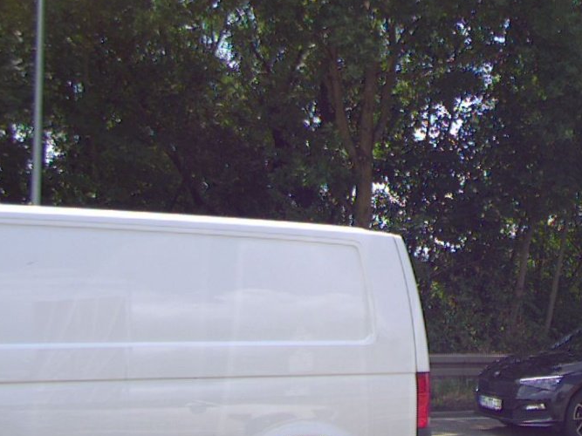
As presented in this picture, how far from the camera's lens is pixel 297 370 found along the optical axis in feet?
15.3

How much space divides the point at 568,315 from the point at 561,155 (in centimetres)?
534

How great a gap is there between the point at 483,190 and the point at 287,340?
13.4 m

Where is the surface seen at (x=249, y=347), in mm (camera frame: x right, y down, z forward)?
(-211, 669, 4611)

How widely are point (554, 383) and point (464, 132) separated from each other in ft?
36.3

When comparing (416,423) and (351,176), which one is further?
(351,176)

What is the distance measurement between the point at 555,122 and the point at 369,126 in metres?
4.06

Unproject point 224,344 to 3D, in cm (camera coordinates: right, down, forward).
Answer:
(-34, 65, 460)

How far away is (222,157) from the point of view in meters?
19.0

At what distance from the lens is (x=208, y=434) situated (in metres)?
4.46

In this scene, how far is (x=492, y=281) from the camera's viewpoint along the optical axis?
18.0 m

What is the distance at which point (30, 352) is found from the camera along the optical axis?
4.30 m

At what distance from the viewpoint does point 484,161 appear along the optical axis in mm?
16343

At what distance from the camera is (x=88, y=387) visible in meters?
4.34

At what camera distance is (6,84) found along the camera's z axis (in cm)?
1444

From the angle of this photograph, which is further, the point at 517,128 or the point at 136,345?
the point at 517,128

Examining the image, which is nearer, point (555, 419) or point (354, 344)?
point (354, 344)

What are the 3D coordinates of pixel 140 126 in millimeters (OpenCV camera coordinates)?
(-2812, -1638, 17156)

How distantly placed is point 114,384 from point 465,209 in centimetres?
1333

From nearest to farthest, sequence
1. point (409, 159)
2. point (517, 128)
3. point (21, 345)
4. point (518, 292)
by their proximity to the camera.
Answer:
point (21, 345) < point (517, 128) < point (518, 292) < point (409, 159)

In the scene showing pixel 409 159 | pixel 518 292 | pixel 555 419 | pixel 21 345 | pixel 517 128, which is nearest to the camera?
pixel 21 345

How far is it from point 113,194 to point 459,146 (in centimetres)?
836

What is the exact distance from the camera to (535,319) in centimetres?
1848
